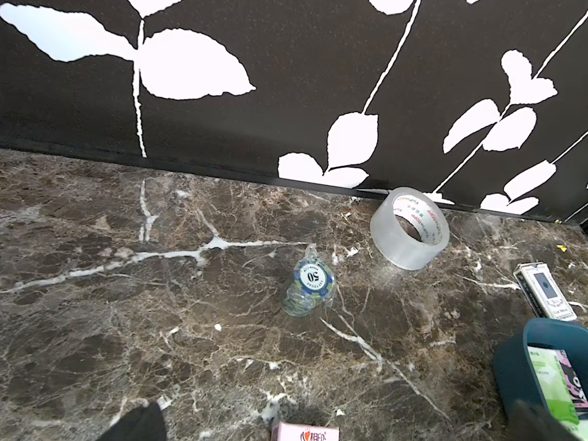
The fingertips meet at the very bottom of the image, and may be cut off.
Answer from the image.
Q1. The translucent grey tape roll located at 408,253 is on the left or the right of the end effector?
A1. right

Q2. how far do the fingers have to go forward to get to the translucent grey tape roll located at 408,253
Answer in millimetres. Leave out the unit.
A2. 318

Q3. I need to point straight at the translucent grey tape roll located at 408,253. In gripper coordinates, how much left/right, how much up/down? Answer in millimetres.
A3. 83 to the right, 141 down

